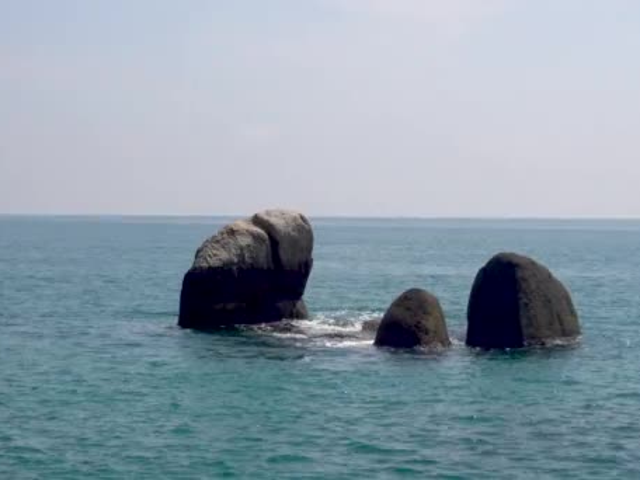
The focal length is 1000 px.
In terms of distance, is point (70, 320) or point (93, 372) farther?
point (70, 320)

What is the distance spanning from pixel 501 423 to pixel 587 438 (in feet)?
8.29

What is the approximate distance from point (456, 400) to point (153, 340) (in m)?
16.2

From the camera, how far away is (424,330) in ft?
123

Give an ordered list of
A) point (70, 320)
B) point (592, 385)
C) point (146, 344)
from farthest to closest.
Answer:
point (70, 320) > point (146, 344) > point (592, 385)

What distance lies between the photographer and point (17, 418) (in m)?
26.1

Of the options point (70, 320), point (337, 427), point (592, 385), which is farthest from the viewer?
point (70, 320)

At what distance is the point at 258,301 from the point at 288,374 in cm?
1227

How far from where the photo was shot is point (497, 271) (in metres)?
37.9

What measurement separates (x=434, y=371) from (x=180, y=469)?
13.3 meters

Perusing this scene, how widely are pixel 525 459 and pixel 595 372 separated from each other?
472 inches

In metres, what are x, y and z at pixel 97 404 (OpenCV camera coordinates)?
(-6.22, 4.61, 28.06)

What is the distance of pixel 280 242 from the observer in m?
44.7

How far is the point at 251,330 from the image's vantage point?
4329 centimetres

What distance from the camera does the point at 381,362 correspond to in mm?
34741

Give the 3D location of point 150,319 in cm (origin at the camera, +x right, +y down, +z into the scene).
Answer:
(-832, 390, 4938)

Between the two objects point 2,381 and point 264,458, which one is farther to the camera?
point 2,381

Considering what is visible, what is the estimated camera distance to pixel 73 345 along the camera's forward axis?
3948 centimetres

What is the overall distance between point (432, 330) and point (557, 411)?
10.6 meters

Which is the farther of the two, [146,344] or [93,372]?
[146,344]

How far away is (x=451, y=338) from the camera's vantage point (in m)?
40.6

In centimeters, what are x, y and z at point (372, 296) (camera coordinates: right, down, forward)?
(336, 363, 6405)

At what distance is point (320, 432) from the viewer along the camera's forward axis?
25.0 m
